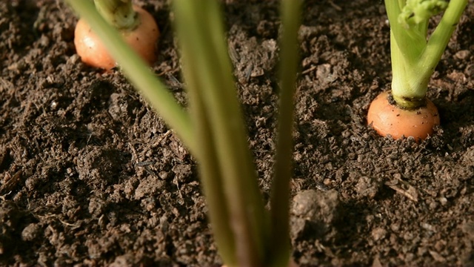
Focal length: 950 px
If I'm looking through this camera, how far away is the carrot root near (129,36) in mm? Leave out the unit.
432
The carrot near (402,119) — depth in mm? Leave out the unit.
390
How far from the camera would you say the point at (264,33) is in mm? Leave out the unit.
441
Give the 3D distance separating the carrot root near (129,36) and the carrot near (402,119). I need it in mm. Leave out the unit.
130
how about the point at (129,170), is it farther than 900 millimetres from the camera
No.
